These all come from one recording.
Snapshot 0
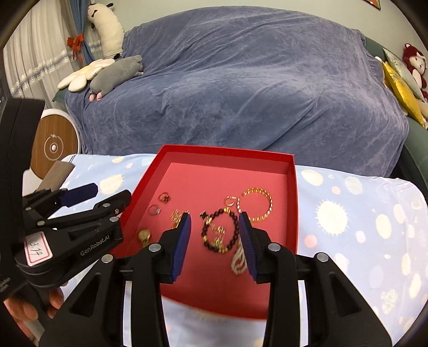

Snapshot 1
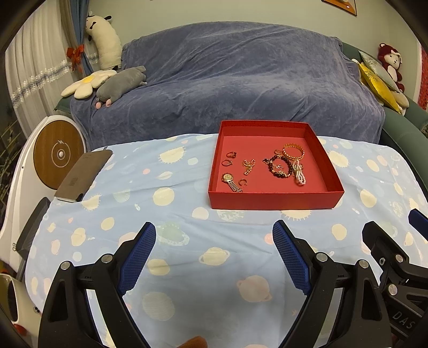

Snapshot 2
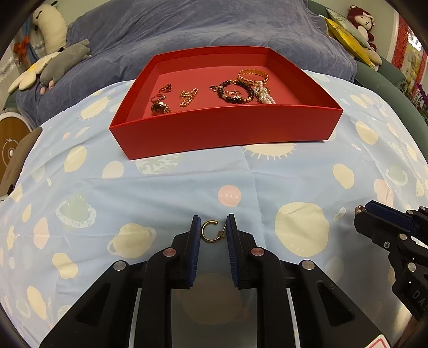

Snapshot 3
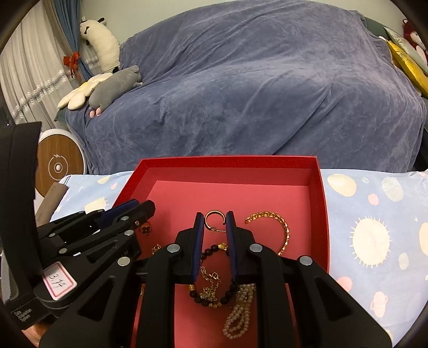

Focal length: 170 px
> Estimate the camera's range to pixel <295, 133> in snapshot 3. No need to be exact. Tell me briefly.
It's roughly 547 millimetres from the lens.
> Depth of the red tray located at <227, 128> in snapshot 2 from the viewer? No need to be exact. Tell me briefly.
Looks like 146 millimetres.
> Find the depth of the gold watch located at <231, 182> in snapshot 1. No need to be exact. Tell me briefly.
The gold watch located at <231, 182> in snapshot 1 sits about 330 millimetres away.
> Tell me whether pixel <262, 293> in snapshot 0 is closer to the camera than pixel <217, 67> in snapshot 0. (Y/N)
Y
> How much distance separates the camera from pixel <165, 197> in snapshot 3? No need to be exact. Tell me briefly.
Its depth is about 238 millimetres.
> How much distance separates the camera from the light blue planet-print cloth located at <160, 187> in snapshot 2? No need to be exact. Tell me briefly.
About 145 millimetres from the camera.
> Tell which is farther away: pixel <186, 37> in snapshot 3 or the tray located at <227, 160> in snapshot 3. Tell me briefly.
pixel <186, 37> in snapshot 3
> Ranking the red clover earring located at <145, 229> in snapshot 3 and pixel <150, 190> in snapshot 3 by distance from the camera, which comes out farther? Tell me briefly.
It's pixel <150, 190> in snapshot 3.
